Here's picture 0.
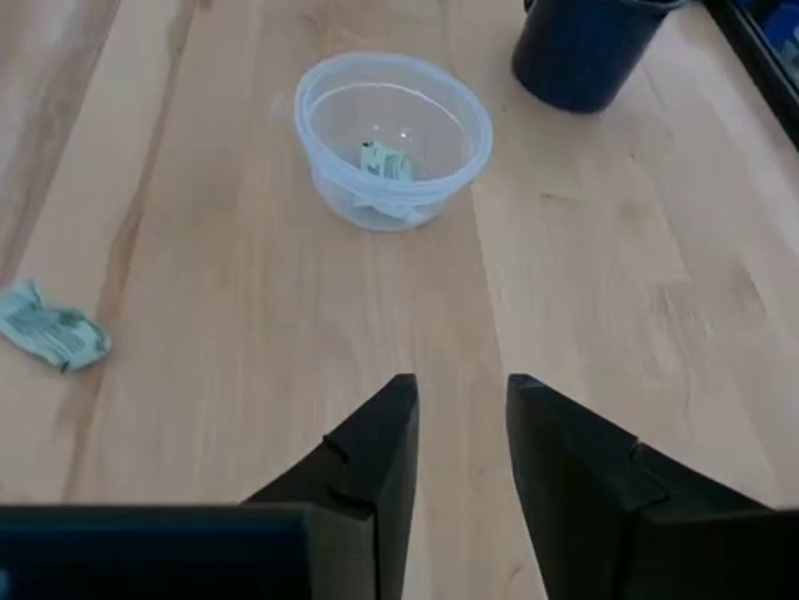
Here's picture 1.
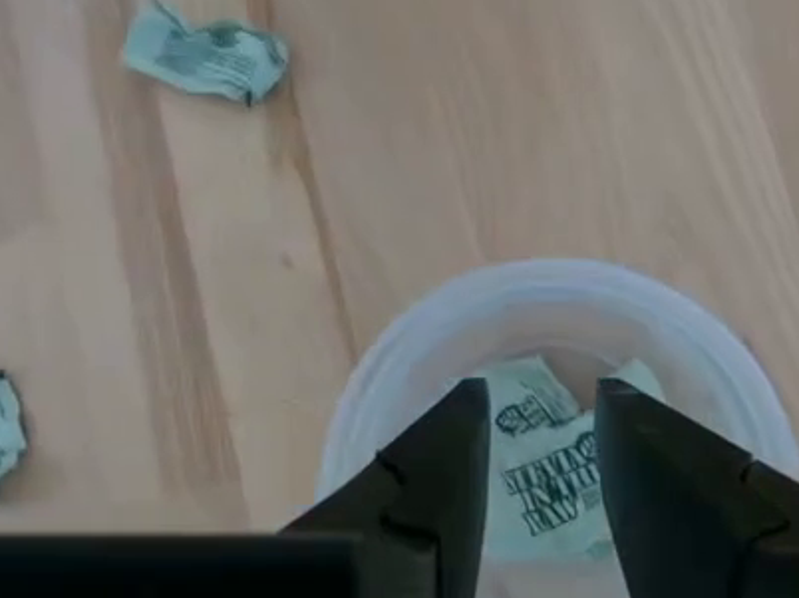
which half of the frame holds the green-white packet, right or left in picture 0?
left
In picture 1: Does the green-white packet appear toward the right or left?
left
